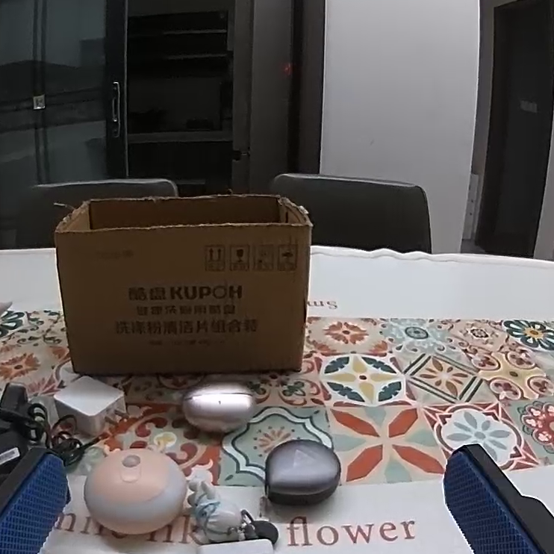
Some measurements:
If the photo were mistakenly rotated 180 degrees and then flipped left-to-right, which side of centre would the brown cardboard box located at 165,284 be on, right or left? Return JSON.
Answer: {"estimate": "left"}
If you stood opposite the camera facing the lens, which side is the brown cardboard box located at 165,284 on, left or right? Return JSON.
Answer: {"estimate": "right"}
